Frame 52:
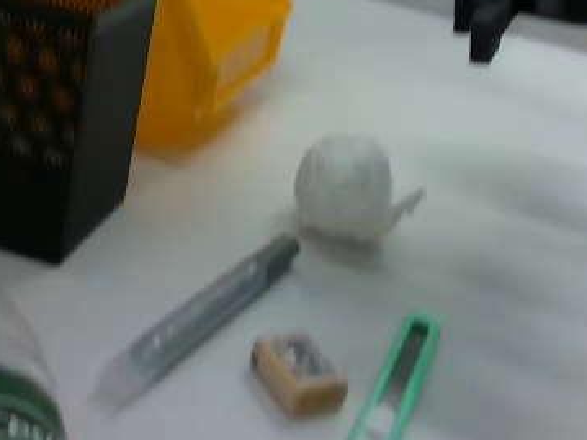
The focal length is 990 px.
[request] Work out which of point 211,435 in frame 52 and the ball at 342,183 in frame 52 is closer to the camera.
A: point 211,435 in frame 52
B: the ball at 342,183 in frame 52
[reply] A
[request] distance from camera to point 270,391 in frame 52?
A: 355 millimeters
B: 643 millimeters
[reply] A
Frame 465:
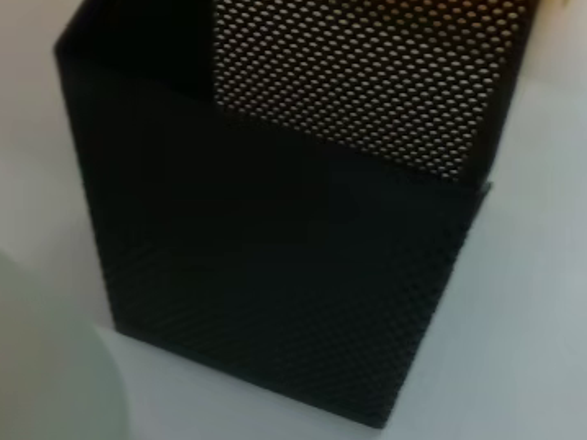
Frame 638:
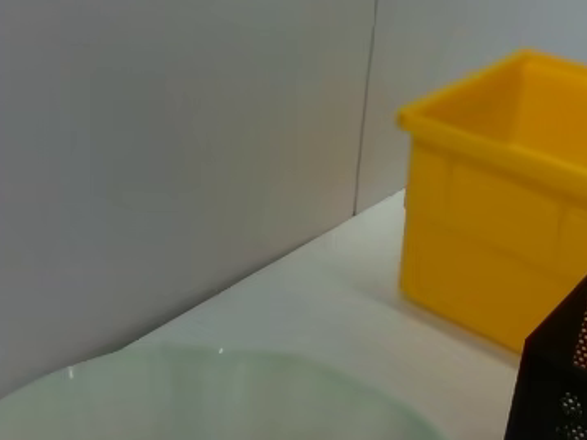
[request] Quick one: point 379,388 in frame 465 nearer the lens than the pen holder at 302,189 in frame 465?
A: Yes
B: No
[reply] B
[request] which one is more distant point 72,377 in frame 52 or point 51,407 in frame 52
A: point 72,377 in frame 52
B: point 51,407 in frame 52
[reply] A
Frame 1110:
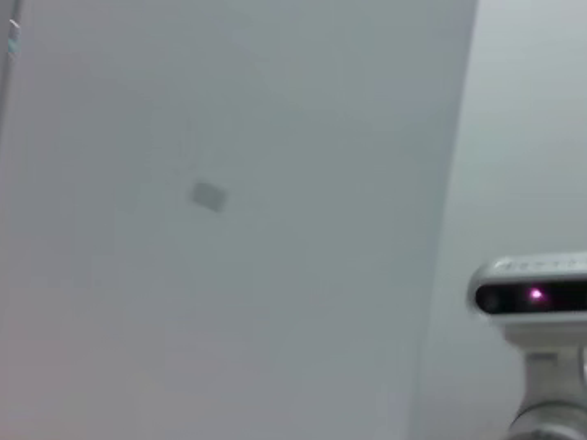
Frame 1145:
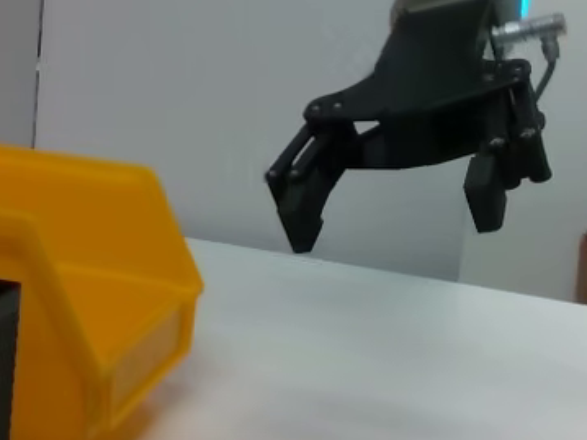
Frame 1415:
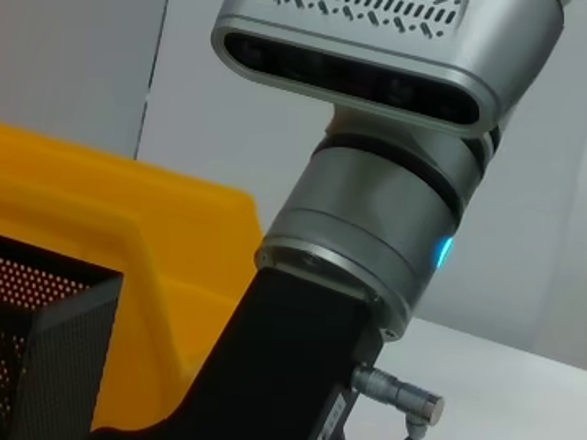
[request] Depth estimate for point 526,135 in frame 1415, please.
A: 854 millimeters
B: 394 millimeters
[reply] A
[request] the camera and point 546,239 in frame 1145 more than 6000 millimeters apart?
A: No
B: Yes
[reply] A
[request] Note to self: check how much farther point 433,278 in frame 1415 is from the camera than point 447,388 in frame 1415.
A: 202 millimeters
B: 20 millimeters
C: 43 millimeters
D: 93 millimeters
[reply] A
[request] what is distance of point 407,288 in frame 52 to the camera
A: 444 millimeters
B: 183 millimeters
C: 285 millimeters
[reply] A
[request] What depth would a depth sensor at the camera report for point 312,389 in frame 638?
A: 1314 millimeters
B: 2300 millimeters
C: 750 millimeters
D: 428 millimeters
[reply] D
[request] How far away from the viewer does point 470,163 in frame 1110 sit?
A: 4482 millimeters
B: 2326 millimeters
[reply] B
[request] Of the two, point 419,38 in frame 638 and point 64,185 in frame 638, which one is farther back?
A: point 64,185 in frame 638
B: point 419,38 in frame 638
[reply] B
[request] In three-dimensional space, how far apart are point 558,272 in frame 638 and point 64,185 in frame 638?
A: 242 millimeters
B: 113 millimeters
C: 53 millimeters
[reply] A
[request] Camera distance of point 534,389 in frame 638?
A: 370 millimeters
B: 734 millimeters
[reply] A
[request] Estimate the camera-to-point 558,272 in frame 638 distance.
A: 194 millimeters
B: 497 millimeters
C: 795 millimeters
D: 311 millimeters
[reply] B
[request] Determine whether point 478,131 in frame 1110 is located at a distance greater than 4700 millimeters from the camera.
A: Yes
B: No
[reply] B
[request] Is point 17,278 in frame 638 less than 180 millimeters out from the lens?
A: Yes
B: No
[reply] B
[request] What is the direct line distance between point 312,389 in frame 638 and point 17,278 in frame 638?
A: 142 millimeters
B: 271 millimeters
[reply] A
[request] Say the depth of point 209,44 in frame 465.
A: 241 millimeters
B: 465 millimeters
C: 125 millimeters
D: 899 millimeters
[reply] A
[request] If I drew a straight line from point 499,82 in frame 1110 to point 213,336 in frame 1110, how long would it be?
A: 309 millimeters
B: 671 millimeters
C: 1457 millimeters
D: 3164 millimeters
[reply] C
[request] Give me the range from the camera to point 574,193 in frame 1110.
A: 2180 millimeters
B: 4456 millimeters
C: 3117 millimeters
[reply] A
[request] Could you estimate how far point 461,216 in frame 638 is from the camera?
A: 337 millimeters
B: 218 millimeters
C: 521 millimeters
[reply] C
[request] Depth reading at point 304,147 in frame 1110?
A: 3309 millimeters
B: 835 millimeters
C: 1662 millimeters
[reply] B
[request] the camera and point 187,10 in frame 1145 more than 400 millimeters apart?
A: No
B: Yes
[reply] B
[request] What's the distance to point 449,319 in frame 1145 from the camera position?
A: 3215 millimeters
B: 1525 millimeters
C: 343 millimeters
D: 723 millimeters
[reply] D
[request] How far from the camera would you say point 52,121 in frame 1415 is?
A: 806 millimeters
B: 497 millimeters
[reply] A
